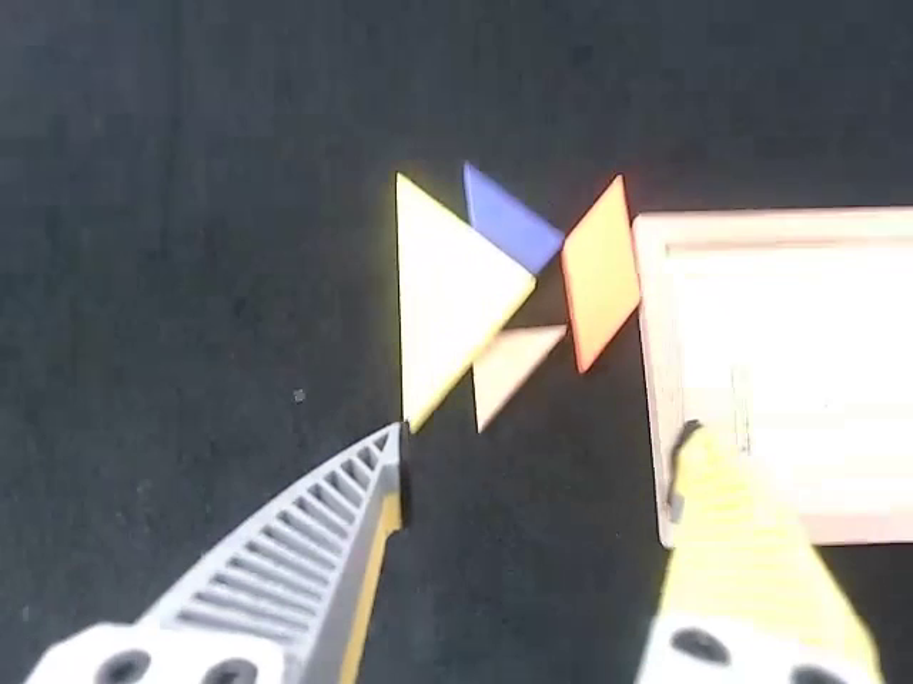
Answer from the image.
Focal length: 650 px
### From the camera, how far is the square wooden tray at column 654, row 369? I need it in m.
0.228 metres.

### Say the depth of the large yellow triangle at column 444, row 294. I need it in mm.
235 millimetres.

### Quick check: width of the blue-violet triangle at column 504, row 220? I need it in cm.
1.9 centimetres.

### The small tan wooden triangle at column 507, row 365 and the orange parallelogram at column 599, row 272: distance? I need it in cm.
4.8 centimetres.

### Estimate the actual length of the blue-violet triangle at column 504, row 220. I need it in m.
0.042 metres.

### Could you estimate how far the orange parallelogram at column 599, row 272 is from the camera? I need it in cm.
23.7 centimetres.

